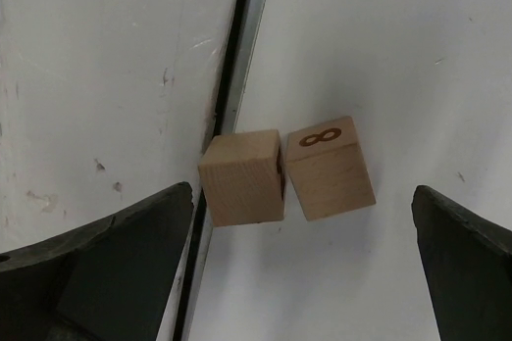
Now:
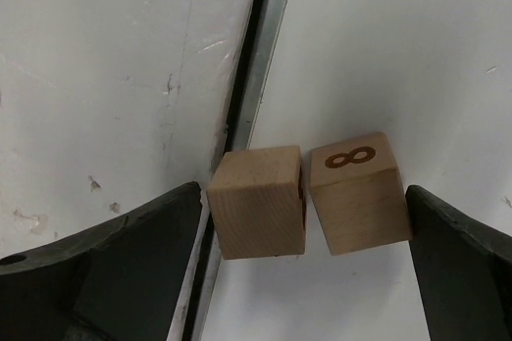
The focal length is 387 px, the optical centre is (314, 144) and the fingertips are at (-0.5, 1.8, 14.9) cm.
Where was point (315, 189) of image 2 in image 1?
[289, 163]
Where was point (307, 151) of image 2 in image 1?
[285, 134]
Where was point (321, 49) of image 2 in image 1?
[295, 45]
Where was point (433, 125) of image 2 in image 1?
[393, 110]
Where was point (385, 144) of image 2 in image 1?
[351, 125]
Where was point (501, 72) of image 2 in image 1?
[448, 63]
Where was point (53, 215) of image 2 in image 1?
[62, 195]
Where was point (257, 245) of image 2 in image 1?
[242, 213]
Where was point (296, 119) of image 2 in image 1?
[275, 106]
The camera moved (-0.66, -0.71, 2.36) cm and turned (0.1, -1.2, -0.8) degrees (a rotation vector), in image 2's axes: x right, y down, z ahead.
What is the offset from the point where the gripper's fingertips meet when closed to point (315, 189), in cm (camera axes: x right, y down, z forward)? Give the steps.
In image 1: (289, 163)
Lens distortion: small
Corrected for the turn = (289, 163) rotated by (-0.1, 1.2, 0.8) degrees = (297, 163)
Disparity in y = 163 - 189 = -26 px
Pixels from centre = 163 - 144 = 19 px
Depth = (focal length × move down - pixels from centre × move ahead) / disparity = (387 × (-0.71) - 19 × 2.36) / (-26) = (-274.77 - 44.84) / (-26) = -319.61 / (-26) = 12.3 cm
Right of the camera = (x - centre x) × depth / focal length = (315 - 314) × 12.3 / 387 = 0.0 cm
Down from the camera = (y - centre y) × depth / focal length = (189 - 144) × 12.3 / 387 = 1.4 cm
From the fingertips = (right, down, depth) - fingertips = (0.0, 1.4, 12.3) - (-0.5, 1.8, 14.9) = (0.5, -0.4, -2.6) cm
If I closed now, would that point be between the fingertips? no
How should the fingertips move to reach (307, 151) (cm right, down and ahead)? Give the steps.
In image 1: (285, 134)
Lens distortion: small
Corrected for the turn = (285, 134) rotated by (-0.1, 1.2, 0.8) degrees = (293, 134)
Disparity in y = 134 - 151 = -17 px
Pixels from centre = 134 - 144 = -10 px
Depth = (focal length × move down - pixels from centre × move ahead) / disparity = (387 × (-0.71) - (-10) × 2.36) / (-17) = (-274.77 - (-23.6)) / (-17) = -251.17 / (-17) = 14.8 cm
Right of the camera = (x - centre x) × depth / focal length = (307 - 314) × 14.8 / 387 = -0.3 cm
Down from the camera = (y - centre y) × depth / focal length = (151 - 144) × 14.8 / 387 = 0.3 cm
From the fingertips = (right, down, depth) - fingertips = (-0.3, 0.3, 14.8) - (-0.5, 1.8, 14.9) = (0.2, -1.5, -0.1) cm
If I closed now, would that point be between the fingertips? maybe
